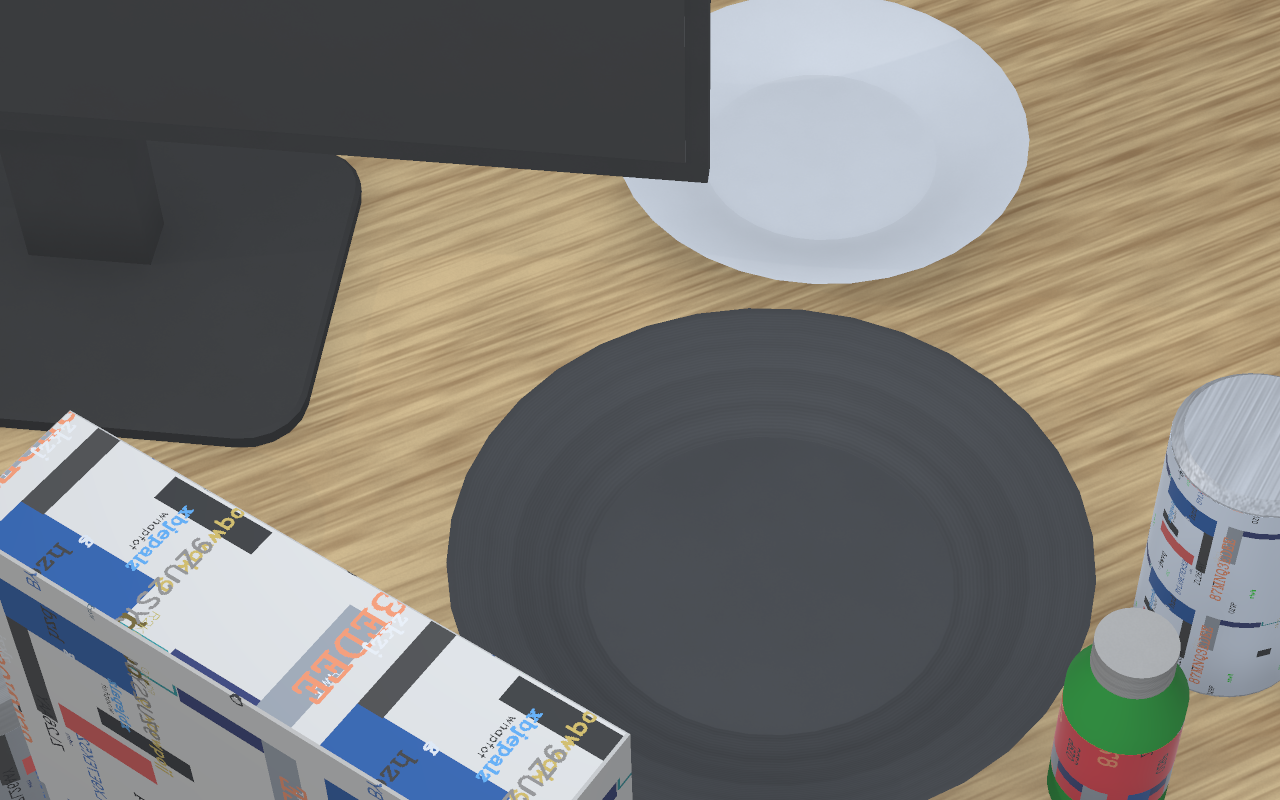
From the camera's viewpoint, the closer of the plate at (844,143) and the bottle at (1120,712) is the bottle.
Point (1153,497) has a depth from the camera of 110.2 cm.
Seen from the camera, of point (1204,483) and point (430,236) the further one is point (430,236).
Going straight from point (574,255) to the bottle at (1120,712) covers 36.0 cm.
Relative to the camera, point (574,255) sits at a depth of 119.4 cm.
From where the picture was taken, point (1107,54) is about 127.1 cm away.
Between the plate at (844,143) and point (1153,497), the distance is 23.3 cm.
